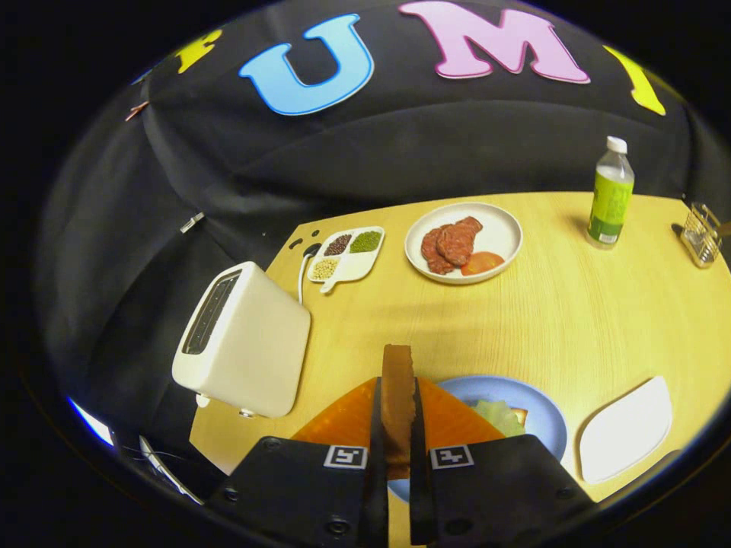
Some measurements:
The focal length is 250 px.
In terms of depth, which comes first from the camera: pixel (555, 307) or pixel (396, 415)?
[A] pixel (555, 307) [B] pixel (396, 415)
Answer: B
From the viewpoint of this shot, is pixel (378, 307) under 20 cm away?
[A] No [B] Yes
Answer: A
What's nearer the camera in this picture, pixel (278, 317) or pixel (529, 167)?
[A] pixel (278, 317) [B] pixel (529, 167)
Answer: A
What is the depth value of pixel (297, 332)?
[A] 17.1 cm [B] 36.7 cm [C] 8.0 cm
Answer: B
